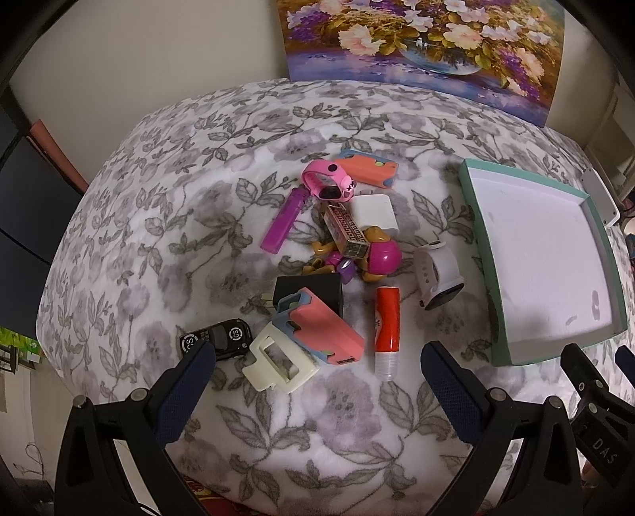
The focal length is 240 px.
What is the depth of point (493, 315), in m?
0.18
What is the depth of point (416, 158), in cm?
26.9
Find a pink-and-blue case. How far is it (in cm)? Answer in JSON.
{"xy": [324, 328], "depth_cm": 15.8}
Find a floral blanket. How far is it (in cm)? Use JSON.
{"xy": [199, 222], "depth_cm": 27.0}
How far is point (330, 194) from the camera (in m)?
0.24
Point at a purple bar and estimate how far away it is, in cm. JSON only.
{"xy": [284, 220], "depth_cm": 24.3}
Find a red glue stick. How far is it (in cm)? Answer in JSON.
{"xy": [387, 330], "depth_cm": 17.7}
